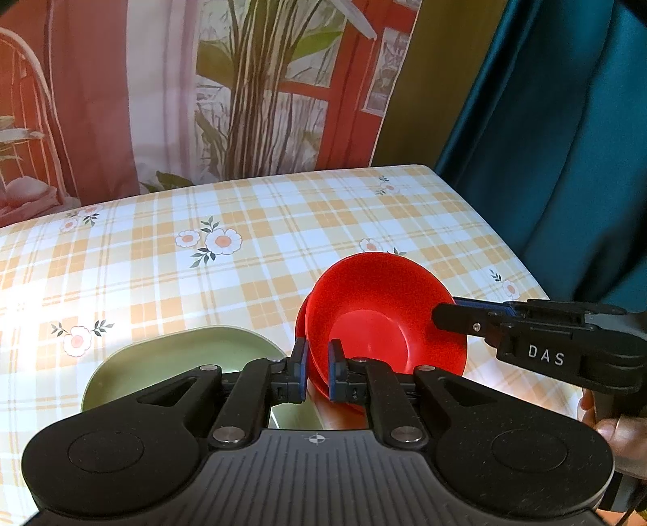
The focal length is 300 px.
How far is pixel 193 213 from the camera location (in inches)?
12.81

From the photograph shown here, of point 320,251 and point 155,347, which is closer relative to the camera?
point 155,347

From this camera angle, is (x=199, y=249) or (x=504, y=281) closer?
(x=199, y=249)

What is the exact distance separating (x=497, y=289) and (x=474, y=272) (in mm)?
39

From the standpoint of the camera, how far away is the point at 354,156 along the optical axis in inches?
19.15

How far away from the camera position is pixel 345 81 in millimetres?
379

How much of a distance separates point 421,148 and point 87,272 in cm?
63.8

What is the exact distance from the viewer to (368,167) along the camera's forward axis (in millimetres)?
481

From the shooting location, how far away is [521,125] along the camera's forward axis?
0.36 meters

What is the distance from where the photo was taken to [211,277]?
10.69 inches

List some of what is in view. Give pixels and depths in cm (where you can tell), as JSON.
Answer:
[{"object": "green plate", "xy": [178, 360], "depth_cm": 18.8}, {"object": "printed backdrop", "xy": [202, 101], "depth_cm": 33.8}, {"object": "teal curtain", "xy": [566, 142]}]

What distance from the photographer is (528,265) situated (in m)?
0.39

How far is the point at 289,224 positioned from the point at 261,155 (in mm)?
170

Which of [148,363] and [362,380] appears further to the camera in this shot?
[148,363]

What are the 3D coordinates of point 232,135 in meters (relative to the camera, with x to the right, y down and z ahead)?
(-0.123, -0.200, 0.395)

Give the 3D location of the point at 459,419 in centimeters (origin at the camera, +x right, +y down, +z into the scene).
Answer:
(3.5, 3.5, 6.1)

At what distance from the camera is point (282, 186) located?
0.39m

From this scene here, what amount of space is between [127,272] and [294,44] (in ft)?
1.11
